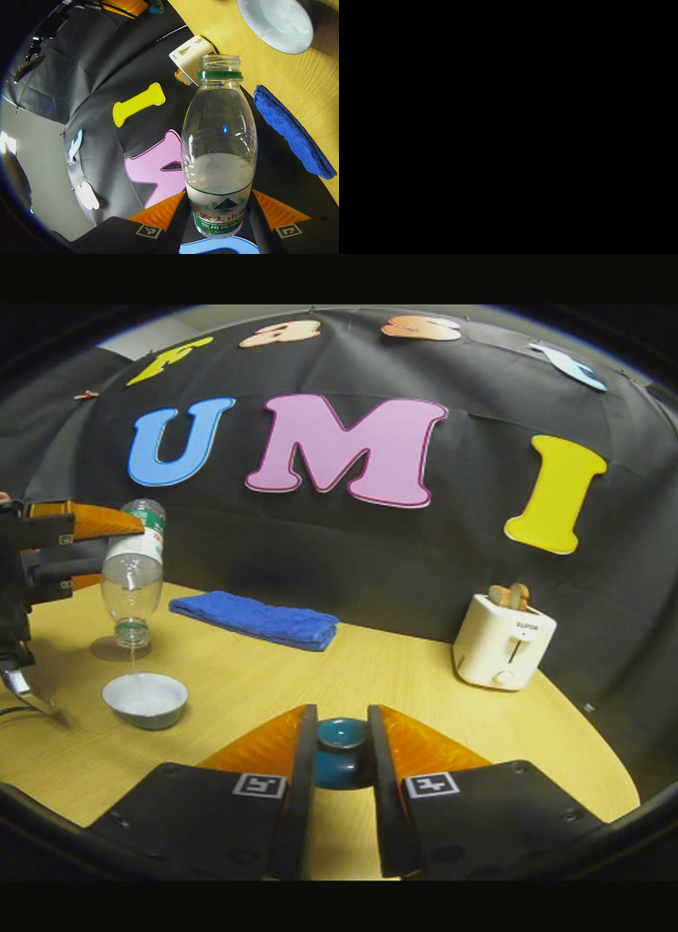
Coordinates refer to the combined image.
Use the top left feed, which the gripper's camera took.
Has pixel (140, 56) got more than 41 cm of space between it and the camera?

yes

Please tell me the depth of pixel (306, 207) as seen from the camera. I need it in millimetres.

roughly 236 mm

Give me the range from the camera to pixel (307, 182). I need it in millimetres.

roughly 270 mm

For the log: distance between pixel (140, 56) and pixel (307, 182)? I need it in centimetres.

roughly 82.9 cm

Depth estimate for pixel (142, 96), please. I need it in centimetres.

roughly 63.3 cm

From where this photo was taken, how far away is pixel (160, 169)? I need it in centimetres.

roughly 50.5 cm

